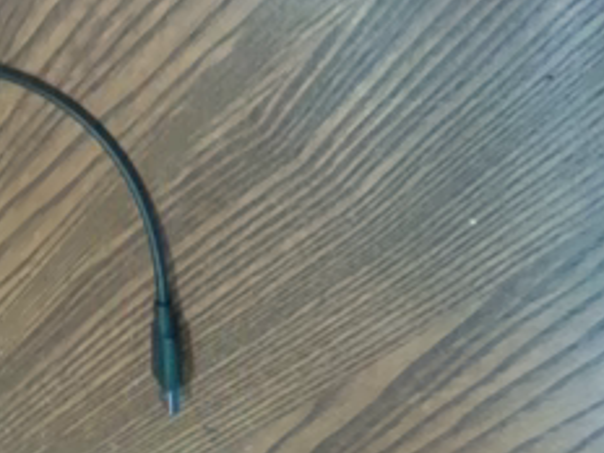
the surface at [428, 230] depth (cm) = 26
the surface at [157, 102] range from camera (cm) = 28
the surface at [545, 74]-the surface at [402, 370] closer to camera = surface at [545, 74]
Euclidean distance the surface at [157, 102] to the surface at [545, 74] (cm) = 12
